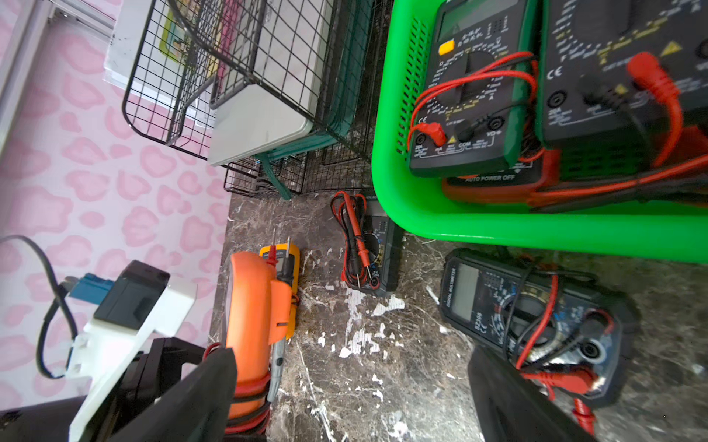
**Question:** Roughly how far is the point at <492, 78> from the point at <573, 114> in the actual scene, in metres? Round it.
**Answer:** I get 0.06 m.

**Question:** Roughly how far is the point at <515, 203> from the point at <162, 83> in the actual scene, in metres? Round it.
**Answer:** I get 0.42 m.

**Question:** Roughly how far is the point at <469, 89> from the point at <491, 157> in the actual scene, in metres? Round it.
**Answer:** I get 0.06 m.

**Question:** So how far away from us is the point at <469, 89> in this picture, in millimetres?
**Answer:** About 188 mm.

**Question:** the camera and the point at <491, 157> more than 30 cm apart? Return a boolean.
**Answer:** False

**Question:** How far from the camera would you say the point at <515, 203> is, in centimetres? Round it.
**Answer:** About 21 cm from the camera.

